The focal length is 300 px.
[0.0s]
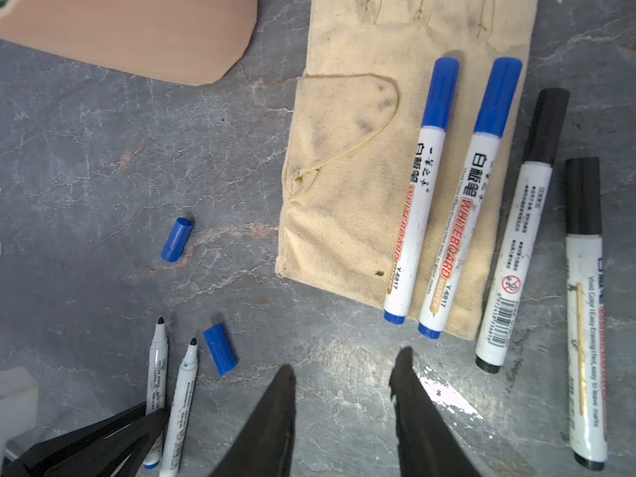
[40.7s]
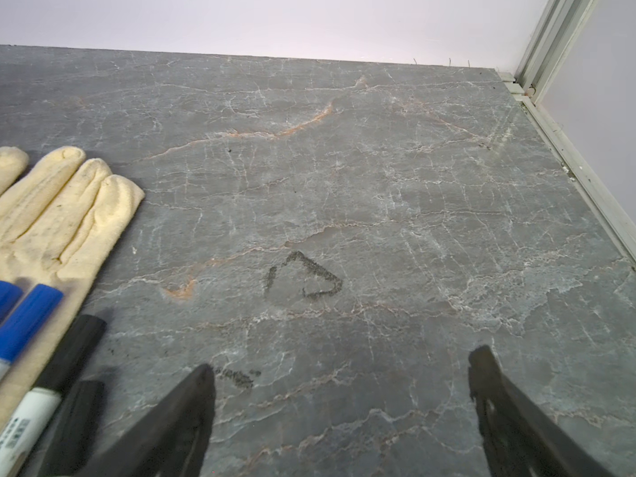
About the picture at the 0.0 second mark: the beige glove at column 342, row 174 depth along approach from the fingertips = 5 inches
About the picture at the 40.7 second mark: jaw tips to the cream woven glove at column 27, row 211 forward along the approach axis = 5 inches
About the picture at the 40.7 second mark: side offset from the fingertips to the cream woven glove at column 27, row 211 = 8 inches to the left
